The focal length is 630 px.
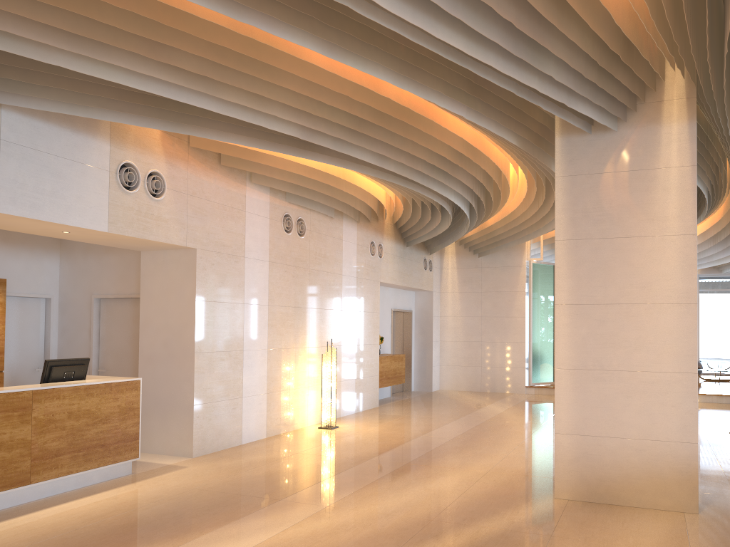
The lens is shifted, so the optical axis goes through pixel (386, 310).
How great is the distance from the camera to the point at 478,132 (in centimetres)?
767

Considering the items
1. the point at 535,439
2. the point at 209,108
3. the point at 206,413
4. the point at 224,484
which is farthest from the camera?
the point at 535,439

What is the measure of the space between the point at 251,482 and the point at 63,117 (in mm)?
4076

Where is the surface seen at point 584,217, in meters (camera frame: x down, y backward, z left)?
(-0.89, -6.07, -1.89)

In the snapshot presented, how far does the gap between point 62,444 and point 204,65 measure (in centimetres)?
379

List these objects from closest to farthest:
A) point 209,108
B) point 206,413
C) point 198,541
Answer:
point 198,541, point 209,108, point 206,413

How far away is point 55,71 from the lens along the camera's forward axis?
5.35m

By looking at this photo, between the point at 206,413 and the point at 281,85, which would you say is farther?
the point at 206,413

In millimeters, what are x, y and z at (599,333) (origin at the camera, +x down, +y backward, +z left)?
(225, -5985, -2017)

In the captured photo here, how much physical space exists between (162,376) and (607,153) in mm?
5819

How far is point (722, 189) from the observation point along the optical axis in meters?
9.89

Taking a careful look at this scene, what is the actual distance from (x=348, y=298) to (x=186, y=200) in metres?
4.60

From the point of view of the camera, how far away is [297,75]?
553 centimetres

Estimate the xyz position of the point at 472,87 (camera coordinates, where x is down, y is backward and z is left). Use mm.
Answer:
(-1941, -5504, -743)

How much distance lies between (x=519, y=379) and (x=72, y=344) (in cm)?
1066

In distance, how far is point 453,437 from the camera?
9.46 m

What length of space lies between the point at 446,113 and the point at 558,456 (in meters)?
3.95

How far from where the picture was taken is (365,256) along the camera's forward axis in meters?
12.5

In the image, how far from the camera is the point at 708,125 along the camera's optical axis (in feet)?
24.4

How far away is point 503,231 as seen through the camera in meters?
13.8

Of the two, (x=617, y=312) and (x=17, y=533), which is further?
(x=617, y=312)

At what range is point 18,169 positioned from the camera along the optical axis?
223 inches

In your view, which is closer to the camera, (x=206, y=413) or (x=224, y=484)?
(x=224, y=484)
